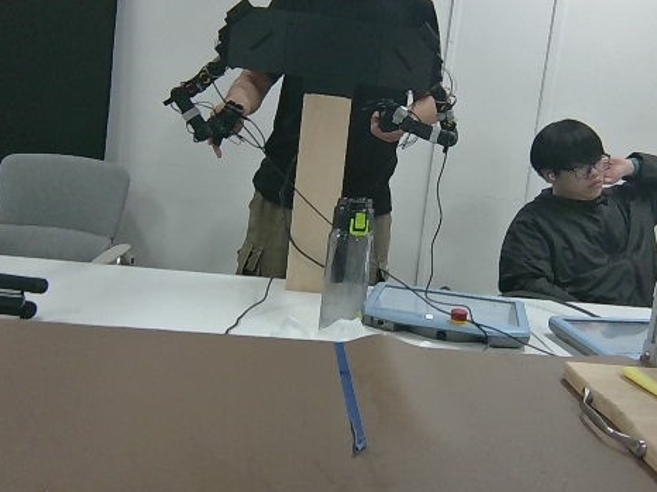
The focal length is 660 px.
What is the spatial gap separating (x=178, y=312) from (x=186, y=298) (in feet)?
0.274

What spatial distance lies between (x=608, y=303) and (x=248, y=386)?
4.854 feet

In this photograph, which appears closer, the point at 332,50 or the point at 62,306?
the point at 62,306

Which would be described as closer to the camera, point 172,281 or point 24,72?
point 172,281

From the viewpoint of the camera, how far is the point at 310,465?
0.474 meters

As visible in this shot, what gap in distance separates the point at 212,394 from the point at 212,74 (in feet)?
2.978

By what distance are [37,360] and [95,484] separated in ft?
0.735

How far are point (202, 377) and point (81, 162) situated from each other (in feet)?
6.093

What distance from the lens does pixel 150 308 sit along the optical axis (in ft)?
3.769

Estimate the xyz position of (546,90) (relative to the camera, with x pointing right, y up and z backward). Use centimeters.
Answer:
(89.4, 63.7, -261.5)

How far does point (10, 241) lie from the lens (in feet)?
7.329

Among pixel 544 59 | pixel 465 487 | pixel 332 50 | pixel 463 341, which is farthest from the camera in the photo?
pixel 544 59

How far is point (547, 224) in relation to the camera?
6.346 ft

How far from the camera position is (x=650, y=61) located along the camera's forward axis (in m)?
2.632

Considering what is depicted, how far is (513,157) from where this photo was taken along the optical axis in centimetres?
266.2

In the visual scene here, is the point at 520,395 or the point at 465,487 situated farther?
the point at 520,395

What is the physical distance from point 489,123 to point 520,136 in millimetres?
144

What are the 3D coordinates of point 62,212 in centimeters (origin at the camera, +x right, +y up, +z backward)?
(-89.7, 11.7, -229.1)

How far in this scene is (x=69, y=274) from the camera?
1.311 meters

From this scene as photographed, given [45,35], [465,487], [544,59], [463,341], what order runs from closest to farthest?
[465,487] → [463,341] → [45,35] → [544,59]

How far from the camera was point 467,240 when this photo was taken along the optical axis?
271.8cm

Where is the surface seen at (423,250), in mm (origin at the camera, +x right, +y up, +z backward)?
(395, -18, -2704)

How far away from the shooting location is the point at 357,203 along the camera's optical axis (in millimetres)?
978
